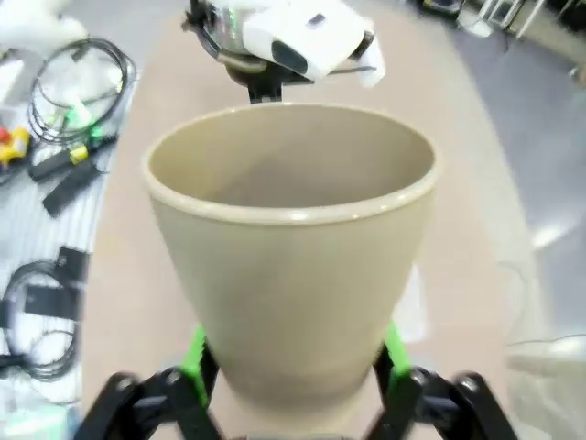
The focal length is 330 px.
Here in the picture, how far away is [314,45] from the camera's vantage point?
0.22 meters

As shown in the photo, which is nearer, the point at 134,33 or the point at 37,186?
the point at 37,186

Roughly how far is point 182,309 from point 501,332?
448 mm

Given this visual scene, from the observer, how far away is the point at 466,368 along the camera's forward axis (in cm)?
38.8

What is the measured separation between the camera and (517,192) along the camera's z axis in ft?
5.14

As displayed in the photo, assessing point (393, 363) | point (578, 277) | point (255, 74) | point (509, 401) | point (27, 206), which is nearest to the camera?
point (393, 363)

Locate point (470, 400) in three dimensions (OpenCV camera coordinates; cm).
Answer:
(5.2, 4.9, 8.0)

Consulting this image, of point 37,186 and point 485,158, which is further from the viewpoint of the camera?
point 485,158

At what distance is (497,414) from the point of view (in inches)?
2.77

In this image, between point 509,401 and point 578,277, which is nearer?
point 509,401

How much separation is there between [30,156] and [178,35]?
439 millimetres

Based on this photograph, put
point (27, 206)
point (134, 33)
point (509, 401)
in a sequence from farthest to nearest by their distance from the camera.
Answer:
point (134, 33), point (27, 206), point (509, 401)

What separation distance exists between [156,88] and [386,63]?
0.45m

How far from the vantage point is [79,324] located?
50.0 centimetres

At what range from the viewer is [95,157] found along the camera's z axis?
2.035ft

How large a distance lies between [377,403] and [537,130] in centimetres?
231.1

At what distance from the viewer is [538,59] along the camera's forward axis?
2.20 m

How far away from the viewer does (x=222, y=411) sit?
0.35 meters

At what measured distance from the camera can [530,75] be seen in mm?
2048

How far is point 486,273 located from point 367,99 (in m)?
0.36

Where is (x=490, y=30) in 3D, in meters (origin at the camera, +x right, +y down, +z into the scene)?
(1.744, -1.793, 2.192)

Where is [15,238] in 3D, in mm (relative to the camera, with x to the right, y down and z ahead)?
(-610, 12, 547)

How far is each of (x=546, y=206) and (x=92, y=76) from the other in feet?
7.11
